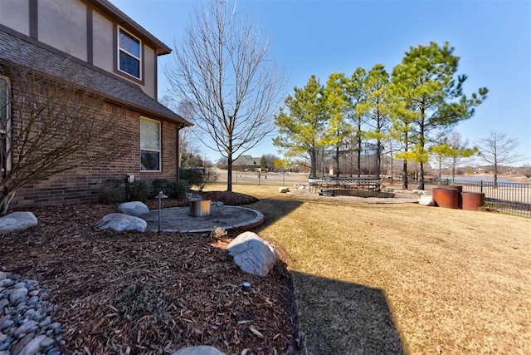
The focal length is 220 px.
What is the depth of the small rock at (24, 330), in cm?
156.8
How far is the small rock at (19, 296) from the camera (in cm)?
184.7
